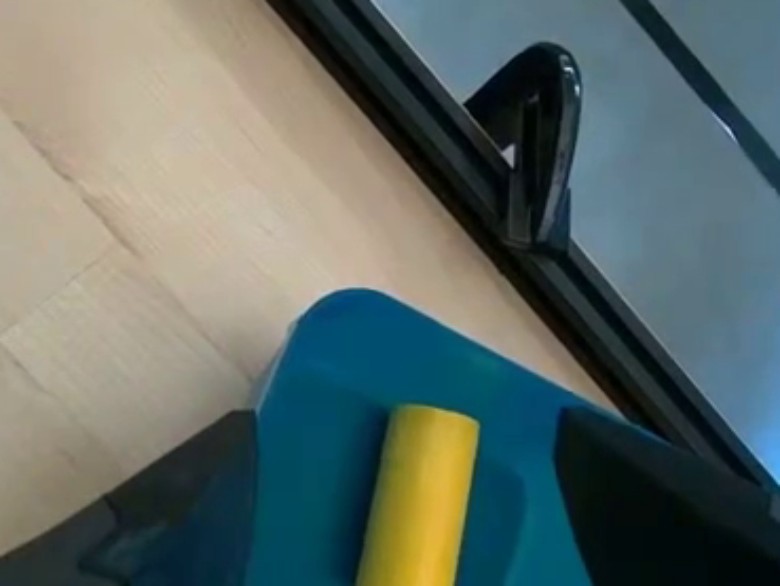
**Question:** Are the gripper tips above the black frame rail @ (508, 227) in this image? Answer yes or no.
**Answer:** No.

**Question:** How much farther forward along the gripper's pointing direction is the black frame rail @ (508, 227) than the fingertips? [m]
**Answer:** Along the tool axis, the black frame rail @ (508, 227) sits beyond the tool tip by 0.142 m.

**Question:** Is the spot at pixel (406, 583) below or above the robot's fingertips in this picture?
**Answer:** In the picture, the spot at pixel (406, 583) is below the robot's fingertips.

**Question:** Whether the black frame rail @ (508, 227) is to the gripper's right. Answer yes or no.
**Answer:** yes

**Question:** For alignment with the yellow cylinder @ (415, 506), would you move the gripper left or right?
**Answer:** Horizontally, the yellow cylinder @ (415, 506) is offset from the gripper to the right.

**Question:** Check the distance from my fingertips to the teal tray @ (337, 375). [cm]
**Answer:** Measured from the fingertips, the teal tray @ (337, 375) is 12.0 cm away.

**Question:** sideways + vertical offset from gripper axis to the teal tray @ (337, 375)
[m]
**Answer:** The in-plane displacement from the gripper axis to the teal tray @ (337, 375) amounts to 0.009 m to the left and 0.039 m down.

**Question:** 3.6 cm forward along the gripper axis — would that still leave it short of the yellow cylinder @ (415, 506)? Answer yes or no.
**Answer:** yes

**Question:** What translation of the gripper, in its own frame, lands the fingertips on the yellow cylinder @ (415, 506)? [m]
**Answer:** The fingertips will meet the yellow cylinder @ (415, 506) after a gripper-frame move of 0.015 m to the right, 0.072 m down and 0.088 m forward.

